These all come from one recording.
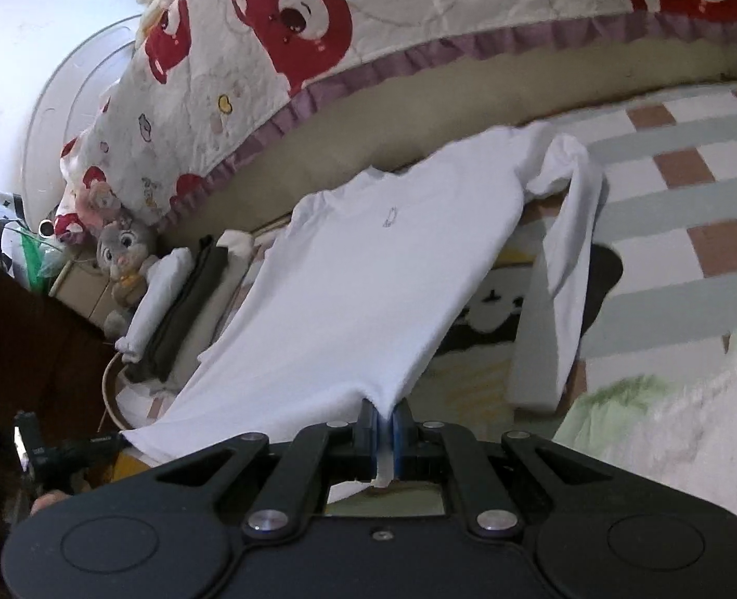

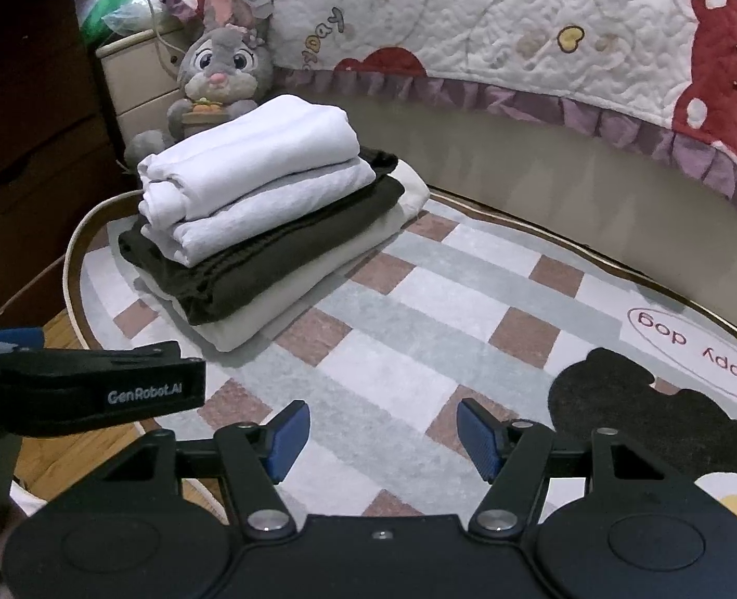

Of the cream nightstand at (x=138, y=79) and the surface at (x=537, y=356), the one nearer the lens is the surface at (x=537, y=356).
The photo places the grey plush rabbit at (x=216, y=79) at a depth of sixty-two centimetres.
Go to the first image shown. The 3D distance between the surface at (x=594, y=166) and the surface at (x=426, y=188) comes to twenty-five centimetres.
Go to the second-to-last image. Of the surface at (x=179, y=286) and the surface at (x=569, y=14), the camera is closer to the surface at (x=569, y=14).
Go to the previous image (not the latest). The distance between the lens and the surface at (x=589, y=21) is thirty-five centimetres.
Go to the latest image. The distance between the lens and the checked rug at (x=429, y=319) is forty-four centimetres.
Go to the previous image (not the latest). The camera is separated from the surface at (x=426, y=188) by fifty-five centimetres.
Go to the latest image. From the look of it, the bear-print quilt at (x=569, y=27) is thirty-five centimetres from the camera.
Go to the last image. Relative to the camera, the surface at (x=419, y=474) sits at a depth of thirty-one centimetres.
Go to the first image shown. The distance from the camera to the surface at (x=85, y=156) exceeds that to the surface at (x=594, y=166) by fifty-three centimetres.
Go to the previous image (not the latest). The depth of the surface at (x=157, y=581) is four centimetres.
